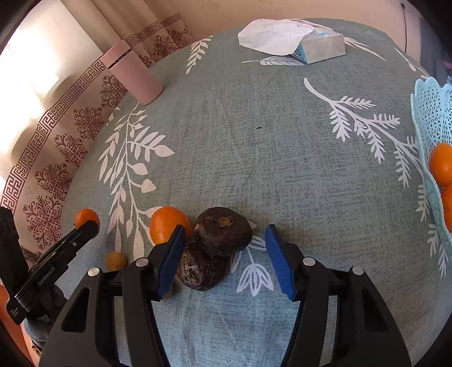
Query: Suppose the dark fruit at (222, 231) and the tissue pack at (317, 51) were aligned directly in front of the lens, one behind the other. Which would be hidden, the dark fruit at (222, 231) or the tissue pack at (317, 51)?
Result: the tissue pack
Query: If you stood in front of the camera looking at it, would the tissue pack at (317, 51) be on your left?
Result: yes
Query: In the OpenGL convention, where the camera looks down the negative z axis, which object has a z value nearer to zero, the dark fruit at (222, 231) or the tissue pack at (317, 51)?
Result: the dark fruit
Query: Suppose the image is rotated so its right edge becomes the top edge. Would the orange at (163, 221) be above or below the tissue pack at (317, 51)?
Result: below
